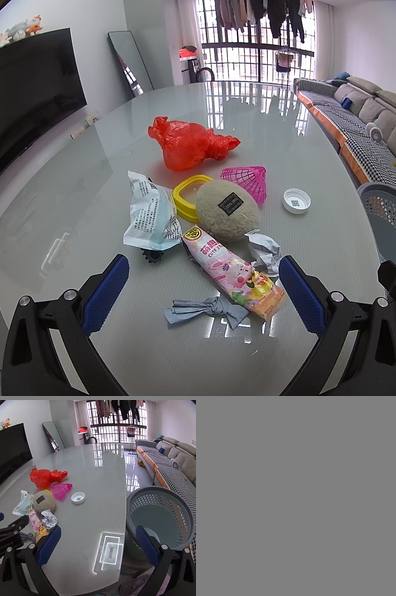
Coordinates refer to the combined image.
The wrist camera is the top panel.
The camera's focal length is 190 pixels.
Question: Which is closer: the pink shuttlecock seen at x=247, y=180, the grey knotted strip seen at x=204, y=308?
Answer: The grey knotted strip is closest.

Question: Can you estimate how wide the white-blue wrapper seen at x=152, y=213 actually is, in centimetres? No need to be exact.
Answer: Best guess: 5 cm.

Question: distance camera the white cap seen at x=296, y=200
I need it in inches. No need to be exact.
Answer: Approximately 9 in.

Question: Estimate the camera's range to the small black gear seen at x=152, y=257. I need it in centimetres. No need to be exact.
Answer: I'd say 19 cm.

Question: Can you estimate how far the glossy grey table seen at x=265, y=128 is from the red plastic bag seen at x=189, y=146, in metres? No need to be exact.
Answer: Looks like 0.27 m.

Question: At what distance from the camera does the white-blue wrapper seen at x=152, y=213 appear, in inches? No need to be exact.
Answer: The camera is 7 in from the white-blue wrapper seen at x=152, y=213.

